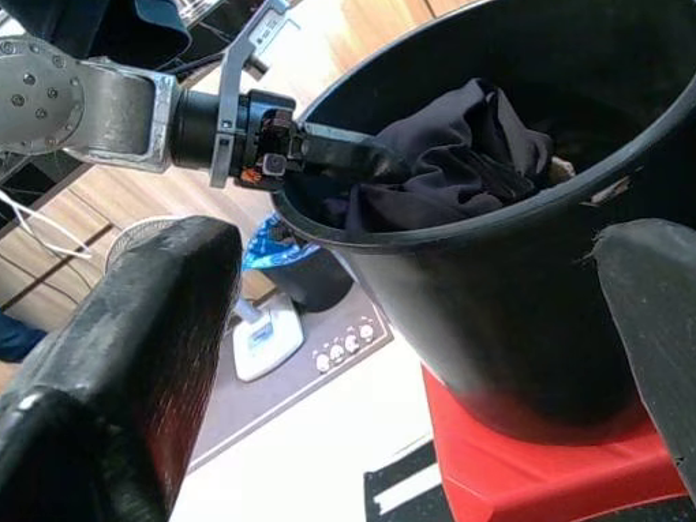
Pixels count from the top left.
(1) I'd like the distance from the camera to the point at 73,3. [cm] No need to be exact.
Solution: Relative to the camera, the point at 73,3 sits at a depth of 41 cm.
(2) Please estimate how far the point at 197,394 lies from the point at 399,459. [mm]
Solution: In the real scene, the point at 197,394 and the point at 399,459 are separated by 1057 mm, point to point.
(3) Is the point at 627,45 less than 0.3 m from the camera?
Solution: No.
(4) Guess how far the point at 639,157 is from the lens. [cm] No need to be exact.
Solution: The point at 639,157 has a depth from the camera of 24 cm.
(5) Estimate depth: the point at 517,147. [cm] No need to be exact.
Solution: Looking through the camera, the point at 517,147 is about 46 cm away.
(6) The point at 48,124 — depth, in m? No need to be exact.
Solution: The depth of the point at 48,124 is 0.30 m.
